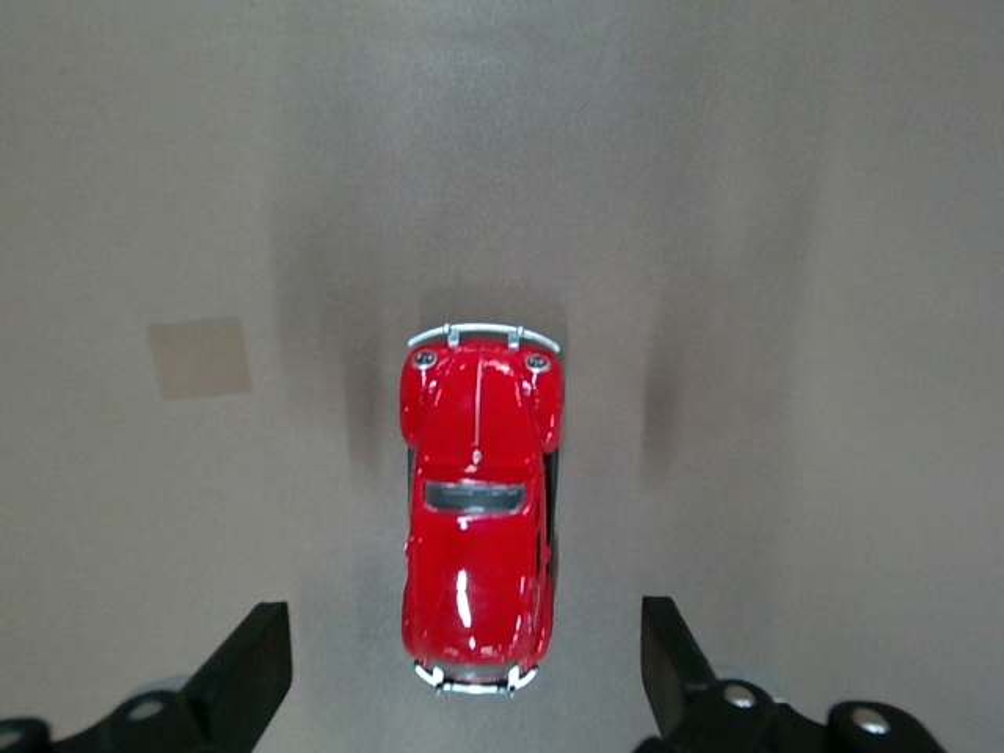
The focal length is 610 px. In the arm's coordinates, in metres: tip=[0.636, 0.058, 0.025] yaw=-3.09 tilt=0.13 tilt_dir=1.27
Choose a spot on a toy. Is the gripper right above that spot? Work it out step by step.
Toy: at (482, 396)
Where the gripper would land: (468, 612)
Offset right in the image ≈ 0.005 m
Offset up in the image ≈ 0.059 m
Image right, in the arm's axes = (cos(yaw), sin(yaw)) = (cos(-3.09), sin(-3.09)) = (-0.999, -0.052)
Image up, in the arm's axes = (-sin(yaw), cos(yaw)) = (0.052, -0.999)
Move = offset right × image right + offset up × image up = 0.005 × (-0.999, -0.052) + 0.059 × (0.052, -0.999) = (-0.002, -0.059) m
Target = tip + move = (0.636, 0.058) + (-0.002, -0.059) = (0.634, -0.001) m
Length of the move = √((-0.002)² + (-0.059)²) = 0.059 m
Lined up (within 0.02 m)? 0.059 ≥ 0.02, so no
